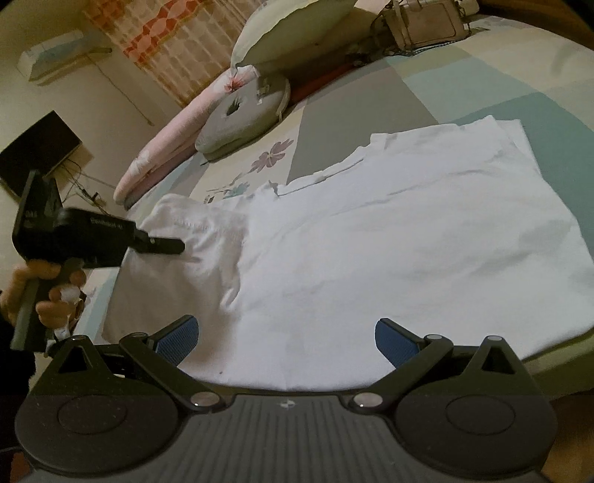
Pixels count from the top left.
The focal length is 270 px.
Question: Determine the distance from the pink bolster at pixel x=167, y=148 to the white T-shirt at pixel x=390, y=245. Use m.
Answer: 1.145 m.

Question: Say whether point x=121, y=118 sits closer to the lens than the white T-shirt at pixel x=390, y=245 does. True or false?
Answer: False.

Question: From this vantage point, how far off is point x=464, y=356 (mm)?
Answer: 74 mm.

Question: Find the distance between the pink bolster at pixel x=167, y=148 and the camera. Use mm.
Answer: 1066 mm.

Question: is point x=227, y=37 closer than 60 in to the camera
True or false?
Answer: False.

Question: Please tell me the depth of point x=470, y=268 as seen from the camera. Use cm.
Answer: 15.8 cm.

